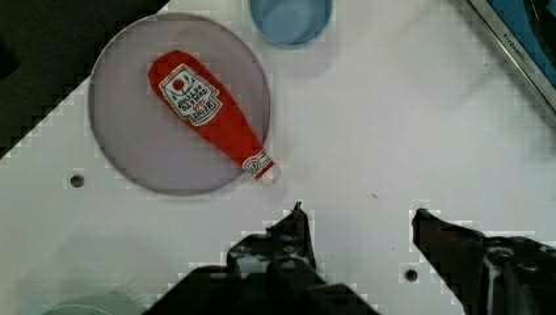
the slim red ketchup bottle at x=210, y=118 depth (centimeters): 50.9
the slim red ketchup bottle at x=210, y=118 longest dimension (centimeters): 21.4
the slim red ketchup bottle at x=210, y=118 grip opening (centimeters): 6.2
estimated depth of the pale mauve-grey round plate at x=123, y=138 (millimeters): 524
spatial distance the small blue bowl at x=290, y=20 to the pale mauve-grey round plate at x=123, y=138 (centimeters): 26.9
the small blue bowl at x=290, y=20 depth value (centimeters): 54.6
